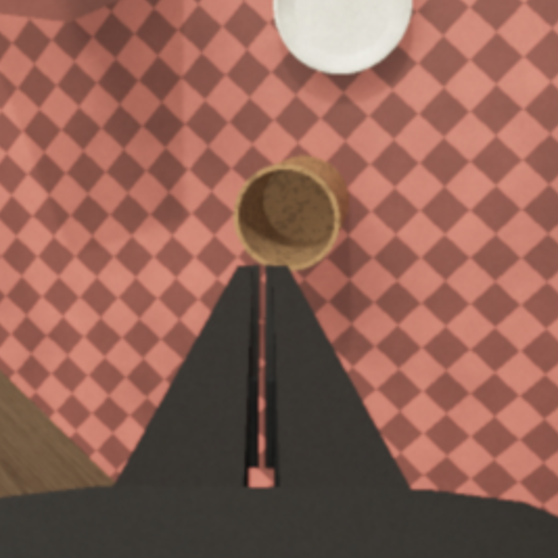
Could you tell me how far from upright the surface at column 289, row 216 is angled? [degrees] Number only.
90
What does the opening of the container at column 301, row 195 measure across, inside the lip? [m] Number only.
0.036
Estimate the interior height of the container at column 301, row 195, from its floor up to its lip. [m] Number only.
0.035
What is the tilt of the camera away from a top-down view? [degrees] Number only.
20
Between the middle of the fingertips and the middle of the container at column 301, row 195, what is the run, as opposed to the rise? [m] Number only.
0.028
